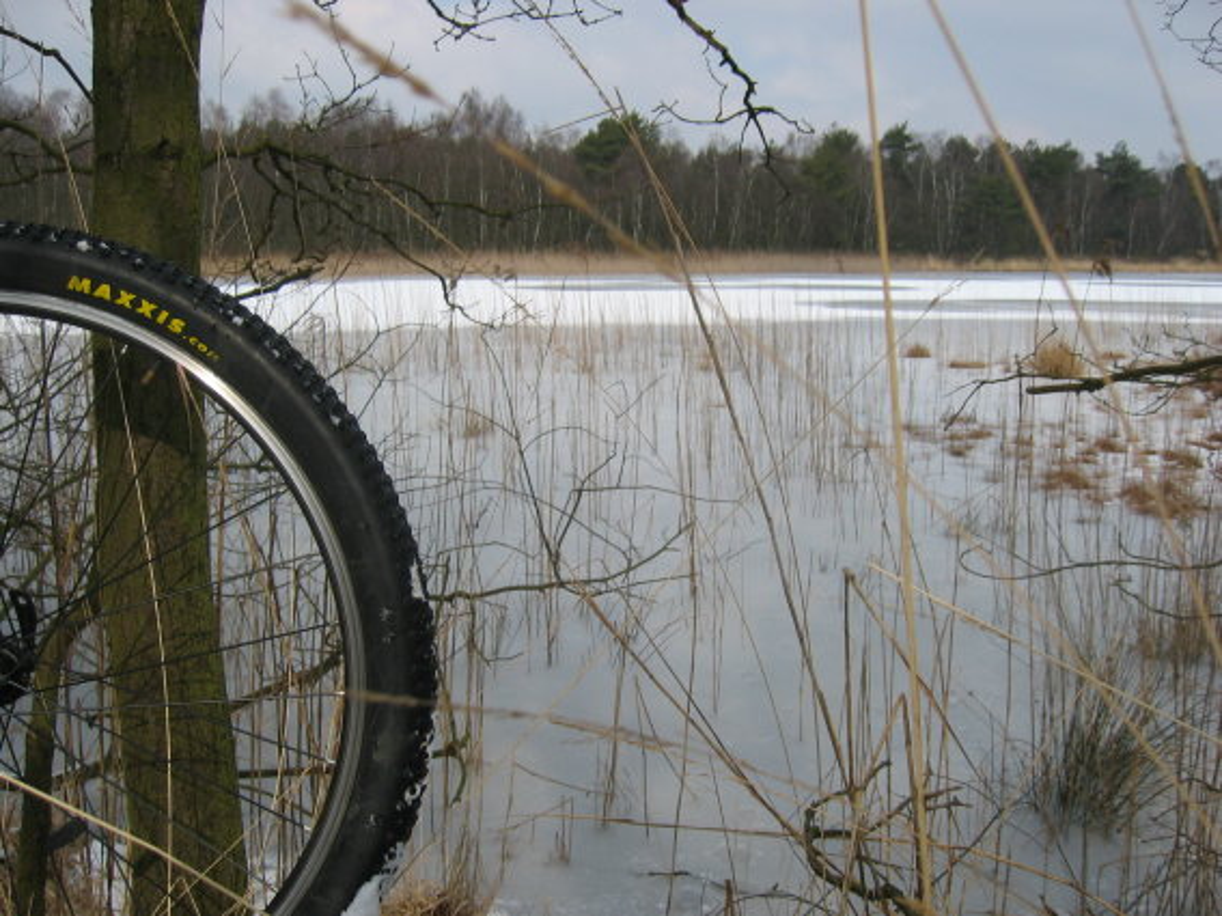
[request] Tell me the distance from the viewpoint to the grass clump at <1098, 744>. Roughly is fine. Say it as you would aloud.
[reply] four hundred five centimetres
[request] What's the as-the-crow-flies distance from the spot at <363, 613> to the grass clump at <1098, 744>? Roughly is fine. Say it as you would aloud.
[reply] two hundred thirty-one centimetres
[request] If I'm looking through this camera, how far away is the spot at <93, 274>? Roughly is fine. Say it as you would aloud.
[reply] three hundred nine centimetres
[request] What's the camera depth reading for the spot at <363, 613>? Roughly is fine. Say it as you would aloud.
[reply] three hundred eight centimetres
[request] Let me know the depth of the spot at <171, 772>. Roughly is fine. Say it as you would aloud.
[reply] three hundred forty-six centimetres
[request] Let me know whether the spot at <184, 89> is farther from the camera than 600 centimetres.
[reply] no
